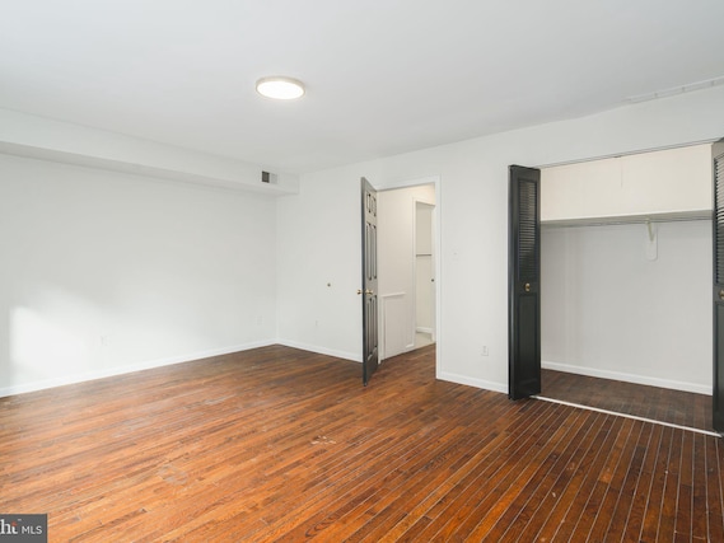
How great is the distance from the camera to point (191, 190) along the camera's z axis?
546 centimetres

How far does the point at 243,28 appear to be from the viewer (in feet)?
7.43

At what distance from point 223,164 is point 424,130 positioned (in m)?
2.61

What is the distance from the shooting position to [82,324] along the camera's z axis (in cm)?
455

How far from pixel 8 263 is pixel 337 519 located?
4.12 meters

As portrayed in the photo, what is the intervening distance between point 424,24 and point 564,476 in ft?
9.08

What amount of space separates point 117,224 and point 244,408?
277 centimetres

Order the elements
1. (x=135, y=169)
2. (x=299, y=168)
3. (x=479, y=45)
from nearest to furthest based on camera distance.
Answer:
(x=479, y=45)
(x=135, y=169)
(x=299, y=168)

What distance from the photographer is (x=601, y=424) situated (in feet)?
10.8

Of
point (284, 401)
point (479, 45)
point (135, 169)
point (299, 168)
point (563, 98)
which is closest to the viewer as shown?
point (479, 45)

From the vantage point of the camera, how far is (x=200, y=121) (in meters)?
3.77

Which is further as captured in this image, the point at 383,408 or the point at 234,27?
the point at 383,408

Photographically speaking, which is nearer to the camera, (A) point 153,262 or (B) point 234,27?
(B) point 234,27

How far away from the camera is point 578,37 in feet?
7.68

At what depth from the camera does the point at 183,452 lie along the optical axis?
2887 millimetres

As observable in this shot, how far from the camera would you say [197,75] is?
283 centimetres

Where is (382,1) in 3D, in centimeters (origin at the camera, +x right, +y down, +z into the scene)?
(10, -134, 203)

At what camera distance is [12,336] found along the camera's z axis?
409 cm

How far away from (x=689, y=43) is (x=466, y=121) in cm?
166

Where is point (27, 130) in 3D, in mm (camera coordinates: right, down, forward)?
(-2920, -1234, 3607)

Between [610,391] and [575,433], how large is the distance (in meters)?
1.26

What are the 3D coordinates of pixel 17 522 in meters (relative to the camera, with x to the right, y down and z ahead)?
(-1.78, 1.30, 2.14)

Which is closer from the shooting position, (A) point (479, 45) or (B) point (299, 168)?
(A) point (479, 45)
